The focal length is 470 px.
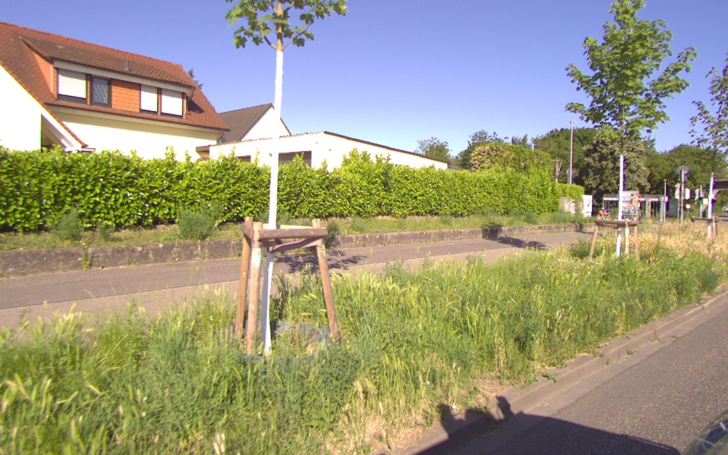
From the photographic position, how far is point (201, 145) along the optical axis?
1989 cm

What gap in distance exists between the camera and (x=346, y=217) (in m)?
13.9

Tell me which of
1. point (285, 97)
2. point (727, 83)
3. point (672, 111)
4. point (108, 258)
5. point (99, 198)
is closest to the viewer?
point (285, 97)

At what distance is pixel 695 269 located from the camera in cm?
844

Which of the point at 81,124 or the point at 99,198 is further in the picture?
the point at 81,124

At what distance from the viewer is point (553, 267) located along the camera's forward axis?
7.82 meters

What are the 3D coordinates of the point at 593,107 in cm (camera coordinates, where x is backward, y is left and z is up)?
(-997, -477, 241)

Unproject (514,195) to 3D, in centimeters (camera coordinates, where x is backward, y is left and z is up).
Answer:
(-2231, -701, 145)

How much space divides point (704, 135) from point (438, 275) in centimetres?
1412

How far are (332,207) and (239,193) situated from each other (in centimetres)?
324

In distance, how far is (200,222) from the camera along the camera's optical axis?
892 cm

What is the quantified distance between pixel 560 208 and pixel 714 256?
17.9m

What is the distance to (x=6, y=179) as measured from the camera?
23.5 ft

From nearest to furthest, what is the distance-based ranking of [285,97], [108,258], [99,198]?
[285,97], [108,258], [99,198]

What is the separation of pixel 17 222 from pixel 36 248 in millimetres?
1201

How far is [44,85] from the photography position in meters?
15.9

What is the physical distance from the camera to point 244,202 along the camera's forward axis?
35.7ft

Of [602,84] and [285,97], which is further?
[602,84]

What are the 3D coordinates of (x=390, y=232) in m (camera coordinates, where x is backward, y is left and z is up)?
(-12.83, -0.70, -0.12)

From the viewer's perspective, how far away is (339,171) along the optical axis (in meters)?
13.6

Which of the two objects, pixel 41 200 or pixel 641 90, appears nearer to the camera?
pixel 41 200

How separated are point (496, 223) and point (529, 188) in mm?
7037

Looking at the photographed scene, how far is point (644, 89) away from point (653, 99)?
0.91 ft
